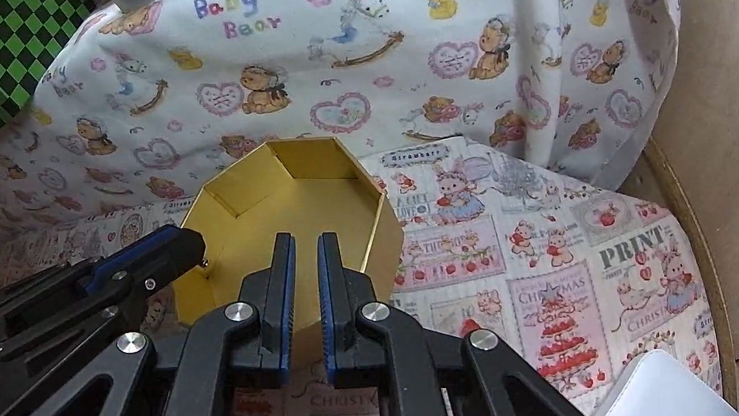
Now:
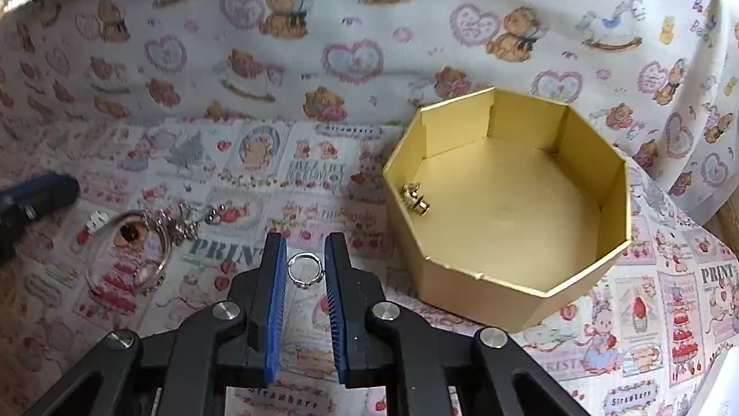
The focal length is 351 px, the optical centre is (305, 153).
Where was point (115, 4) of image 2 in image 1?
[6, 156]
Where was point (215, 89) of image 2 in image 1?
[95, 193]
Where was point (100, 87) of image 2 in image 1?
[29, 208]
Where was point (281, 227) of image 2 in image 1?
hidden
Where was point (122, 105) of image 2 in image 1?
[52, 216]
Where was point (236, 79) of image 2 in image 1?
[101, 185]
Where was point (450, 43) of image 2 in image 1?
[211, 119]
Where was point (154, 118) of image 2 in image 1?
[72, 221]
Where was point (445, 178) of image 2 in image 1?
[250, 232]
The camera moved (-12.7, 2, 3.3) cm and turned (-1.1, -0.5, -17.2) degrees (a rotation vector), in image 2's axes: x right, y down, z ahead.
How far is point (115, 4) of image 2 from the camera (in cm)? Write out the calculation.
Match in image 1: (6, 156)
Lens distortion: too large to triangulate
Estimated depth ~ 20.2 cm
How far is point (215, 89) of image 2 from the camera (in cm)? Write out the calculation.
Match in image 1: (95, 193)
Lens distortion: too large to triangulate
Estimated depth ~ 24.6 cm
